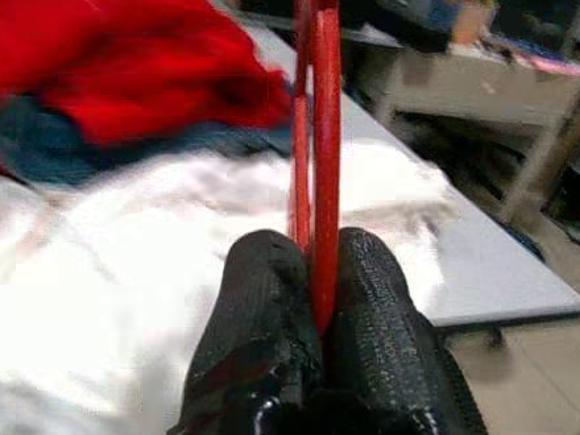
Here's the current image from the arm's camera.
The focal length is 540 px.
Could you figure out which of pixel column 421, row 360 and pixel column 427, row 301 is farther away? pixel column 427, row 301
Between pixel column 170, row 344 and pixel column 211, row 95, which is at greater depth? pixel column 211, row 95
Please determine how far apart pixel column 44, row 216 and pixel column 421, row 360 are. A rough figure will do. 25cm
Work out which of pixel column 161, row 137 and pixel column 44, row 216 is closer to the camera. pixel column 44, row 216
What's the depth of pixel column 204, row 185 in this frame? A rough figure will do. 32cm
